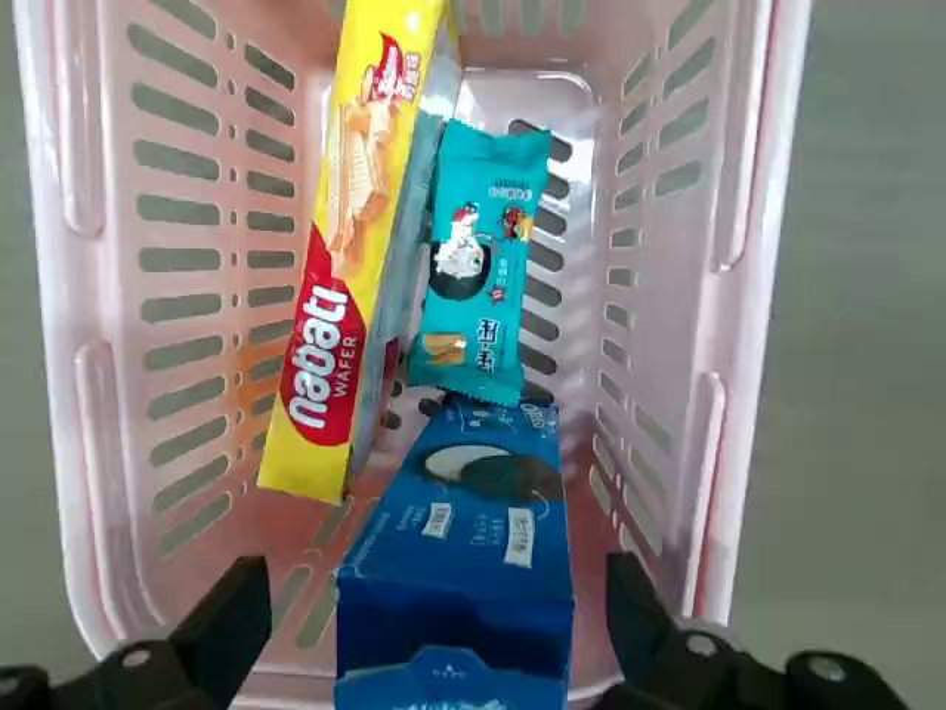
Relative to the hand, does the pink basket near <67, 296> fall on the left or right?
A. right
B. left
B.
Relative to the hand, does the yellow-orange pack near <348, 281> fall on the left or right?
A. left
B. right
A.
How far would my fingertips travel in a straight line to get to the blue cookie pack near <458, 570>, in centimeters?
1.4 cm
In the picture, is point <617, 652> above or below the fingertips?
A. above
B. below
B.
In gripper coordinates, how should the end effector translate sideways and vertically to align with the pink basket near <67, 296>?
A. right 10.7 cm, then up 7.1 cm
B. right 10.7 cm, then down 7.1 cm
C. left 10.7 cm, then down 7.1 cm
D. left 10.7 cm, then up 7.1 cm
D.
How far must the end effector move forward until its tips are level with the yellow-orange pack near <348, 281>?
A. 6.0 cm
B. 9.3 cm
A.
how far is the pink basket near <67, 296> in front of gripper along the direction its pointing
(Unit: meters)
0.012 m
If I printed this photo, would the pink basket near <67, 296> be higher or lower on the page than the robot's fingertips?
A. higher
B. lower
A.
